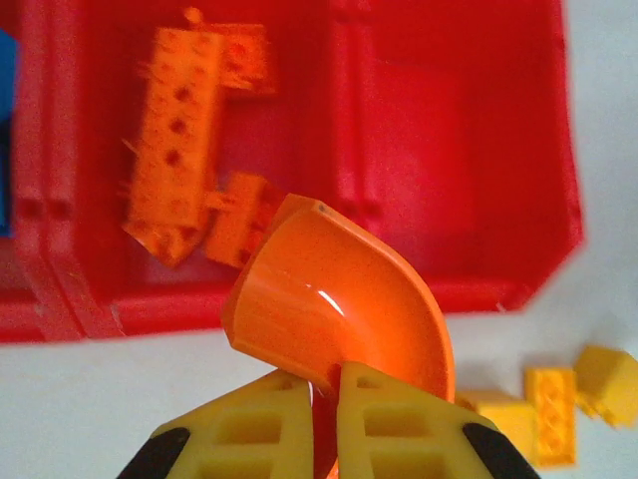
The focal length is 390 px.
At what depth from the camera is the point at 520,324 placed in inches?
10.78

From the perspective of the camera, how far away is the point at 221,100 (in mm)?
204

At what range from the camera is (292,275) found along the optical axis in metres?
0.084

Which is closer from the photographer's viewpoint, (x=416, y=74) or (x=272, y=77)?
(x=272, y=77)

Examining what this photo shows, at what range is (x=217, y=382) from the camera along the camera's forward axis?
225 millimetres

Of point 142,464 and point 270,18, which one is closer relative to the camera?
point 142,464

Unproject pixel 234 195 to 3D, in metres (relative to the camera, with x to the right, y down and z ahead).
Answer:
(-0.043, -0.022, 0.198)

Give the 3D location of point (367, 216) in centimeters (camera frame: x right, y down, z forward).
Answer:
(2.1, -1.0, 16.9)

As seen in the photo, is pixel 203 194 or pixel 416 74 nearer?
pixel 203 194

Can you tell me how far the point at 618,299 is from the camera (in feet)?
0.967

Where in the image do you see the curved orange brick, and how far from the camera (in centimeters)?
(339, 298), 8.8 centimeters

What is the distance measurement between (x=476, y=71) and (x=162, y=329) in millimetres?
251

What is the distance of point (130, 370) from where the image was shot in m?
0.215

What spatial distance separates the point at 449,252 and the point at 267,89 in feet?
0.508

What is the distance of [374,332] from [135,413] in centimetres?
18.4

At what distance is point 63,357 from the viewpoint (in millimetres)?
208

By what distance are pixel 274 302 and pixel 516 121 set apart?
20.9cm

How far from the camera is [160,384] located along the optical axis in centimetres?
21.8
